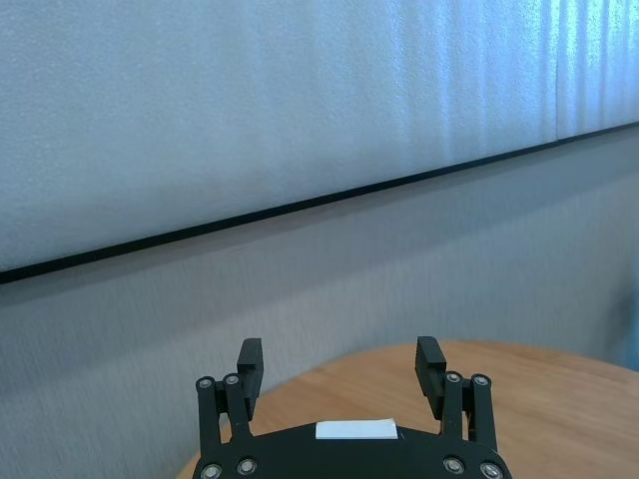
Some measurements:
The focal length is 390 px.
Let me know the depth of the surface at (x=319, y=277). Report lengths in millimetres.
559
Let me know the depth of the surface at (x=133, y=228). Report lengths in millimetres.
408
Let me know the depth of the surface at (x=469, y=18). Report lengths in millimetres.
590
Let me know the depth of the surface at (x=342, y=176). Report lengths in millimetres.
528
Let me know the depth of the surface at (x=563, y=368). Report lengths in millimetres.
483
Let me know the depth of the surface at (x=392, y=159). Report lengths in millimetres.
565
